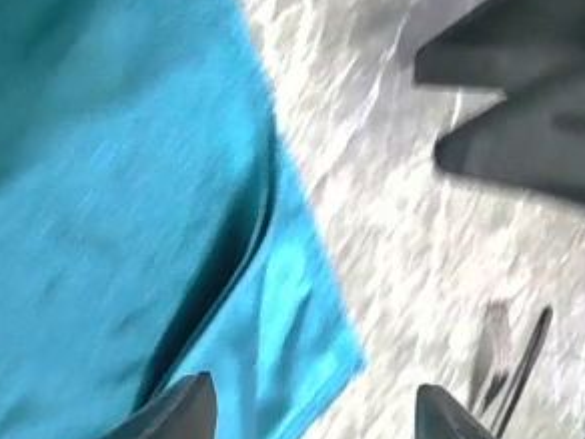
In this image, the depth of point [87, 323] is roughly 22.1 centimeters.
From where the picture was taken, point [117, 123] is about 21.7 centimeters away.
Of point [253, 329] and point [535, 399], the one sitting further away is point [535, 399].
